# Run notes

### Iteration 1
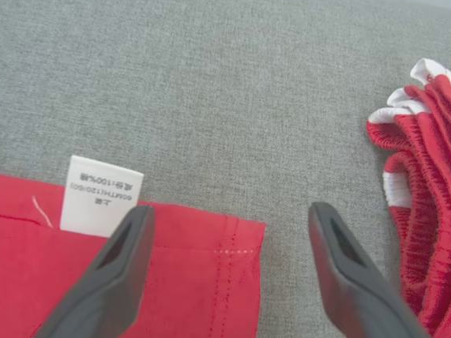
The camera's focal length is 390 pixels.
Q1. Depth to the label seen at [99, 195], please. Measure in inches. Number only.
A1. 5.7

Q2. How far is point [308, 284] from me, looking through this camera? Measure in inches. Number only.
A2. 6.5


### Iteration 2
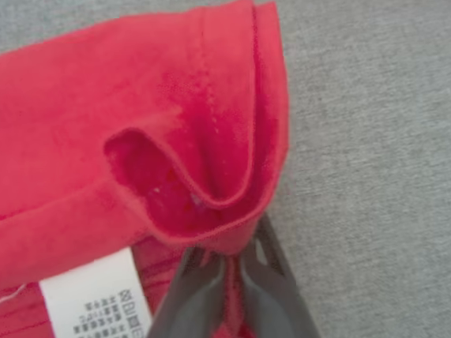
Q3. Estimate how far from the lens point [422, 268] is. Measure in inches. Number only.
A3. 4.6

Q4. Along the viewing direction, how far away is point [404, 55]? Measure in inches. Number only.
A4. 5.4

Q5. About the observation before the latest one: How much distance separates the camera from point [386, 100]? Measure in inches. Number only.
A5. 8.8

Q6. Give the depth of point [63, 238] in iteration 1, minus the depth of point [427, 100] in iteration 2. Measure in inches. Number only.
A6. 0.9

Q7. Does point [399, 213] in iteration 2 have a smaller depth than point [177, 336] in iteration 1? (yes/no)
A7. yes

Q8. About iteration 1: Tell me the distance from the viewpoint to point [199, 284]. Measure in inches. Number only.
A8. 6.0

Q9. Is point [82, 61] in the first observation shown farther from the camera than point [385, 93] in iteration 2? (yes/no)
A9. yes

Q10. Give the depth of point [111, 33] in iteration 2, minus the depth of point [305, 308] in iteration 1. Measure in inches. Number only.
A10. -1.2

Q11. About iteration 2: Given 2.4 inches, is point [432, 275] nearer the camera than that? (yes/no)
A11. no

